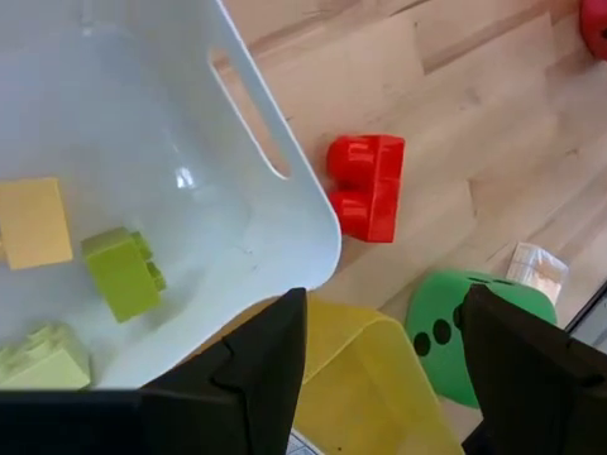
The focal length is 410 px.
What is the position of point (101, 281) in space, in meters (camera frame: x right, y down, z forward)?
(-0.084, 0.023, 0.181)

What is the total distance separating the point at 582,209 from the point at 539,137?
0.375 feet

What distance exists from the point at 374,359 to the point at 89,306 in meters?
0.173

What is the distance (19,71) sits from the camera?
0.178 meters

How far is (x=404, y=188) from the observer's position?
0.933 ft

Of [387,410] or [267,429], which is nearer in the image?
[267,429]

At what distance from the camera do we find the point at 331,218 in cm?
16.6

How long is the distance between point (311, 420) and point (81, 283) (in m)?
0.170

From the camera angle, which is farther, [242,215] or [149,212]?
[242,215]

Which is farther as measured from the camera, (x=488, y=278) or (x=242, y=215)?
(x=488, y=278)

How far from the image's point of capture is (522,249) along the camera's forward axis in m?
0.351

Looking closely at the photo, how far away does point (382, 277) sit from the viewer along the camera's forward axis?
0.288 meters

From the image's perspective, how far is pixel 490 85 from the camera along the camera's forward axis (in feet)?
1.008

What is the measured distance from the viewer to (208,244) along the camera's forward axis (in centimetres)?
22.4

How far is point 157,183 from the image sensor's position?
20.8cm

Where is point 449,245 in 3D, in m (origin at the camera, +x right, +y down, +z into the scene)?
(0.116, 0.015, 0.315)

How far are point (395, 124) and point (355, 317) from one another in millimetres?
136
